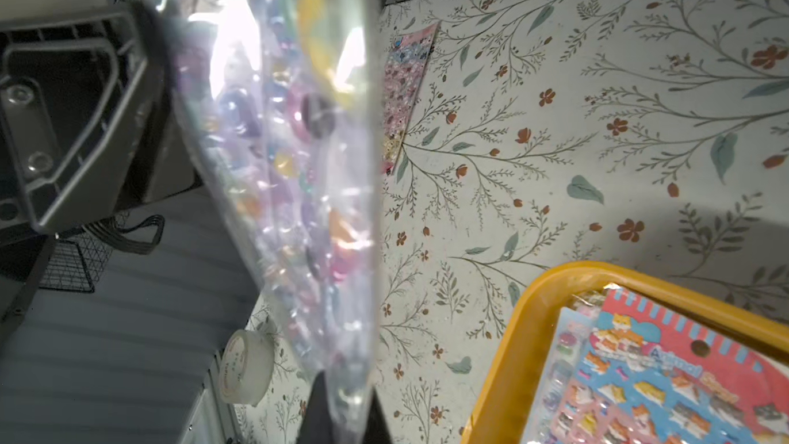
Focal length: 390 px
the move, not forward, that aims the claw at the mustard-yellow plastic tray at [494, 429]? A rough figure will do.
10 cm to the right and 17 cm down.

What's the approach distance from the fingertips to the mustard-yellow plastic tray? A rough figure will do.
10 cm.

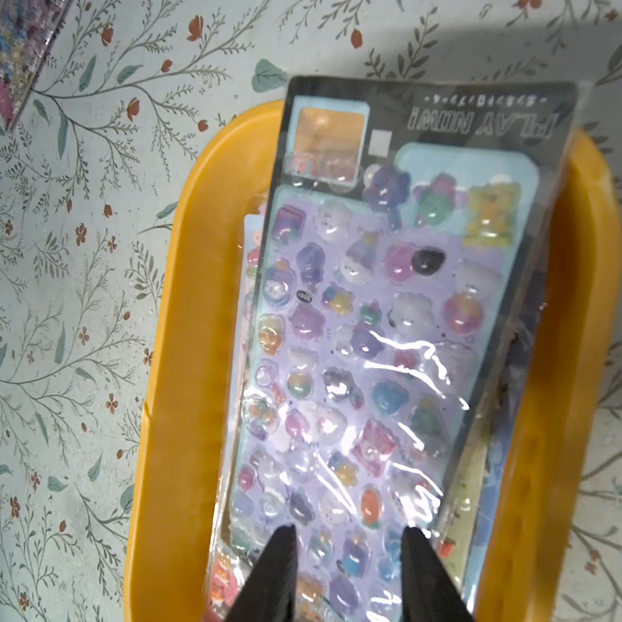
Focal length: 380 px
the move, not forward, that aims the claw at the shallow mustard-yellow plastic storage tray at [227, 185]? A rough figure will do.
6 cm to the left and 7 cm up.

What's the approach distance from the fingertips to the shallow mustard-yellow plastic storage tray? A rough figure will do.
11 cm.

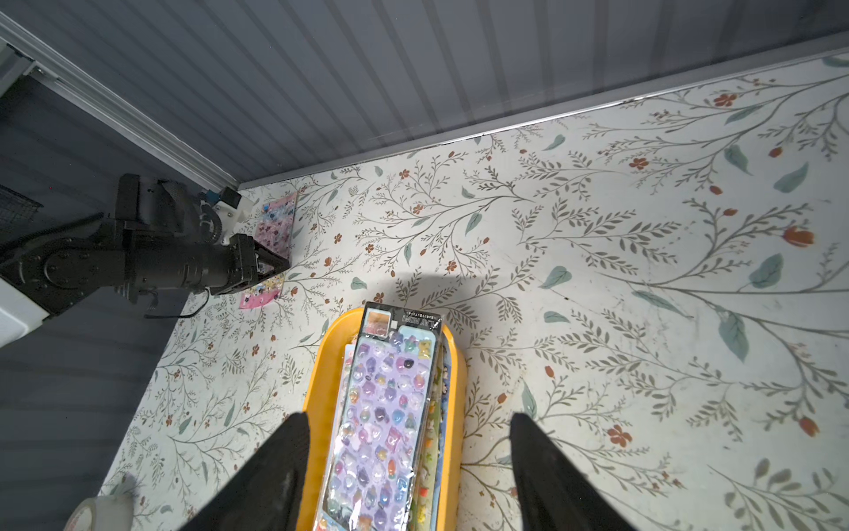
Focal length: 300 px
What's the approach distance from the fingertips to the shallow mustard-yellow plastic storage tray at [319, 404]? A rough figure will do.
16 cm.

